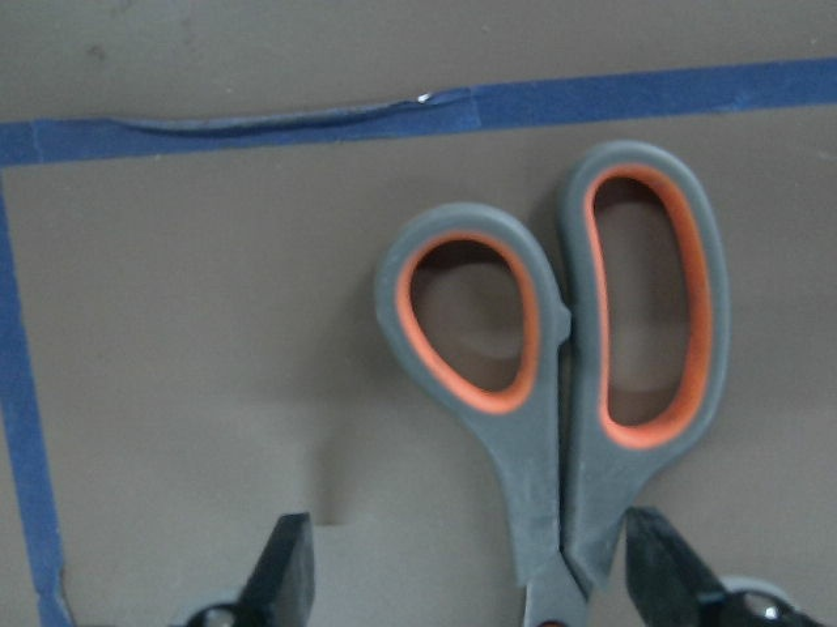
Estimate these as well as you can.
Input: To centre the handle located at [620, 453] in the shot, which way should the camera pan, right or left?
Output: right
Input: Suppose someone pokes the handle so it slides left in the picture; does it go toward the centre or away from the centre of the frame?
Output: toward the centre
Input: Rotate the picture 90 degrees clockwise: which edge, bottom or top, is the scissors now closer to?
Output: bottom
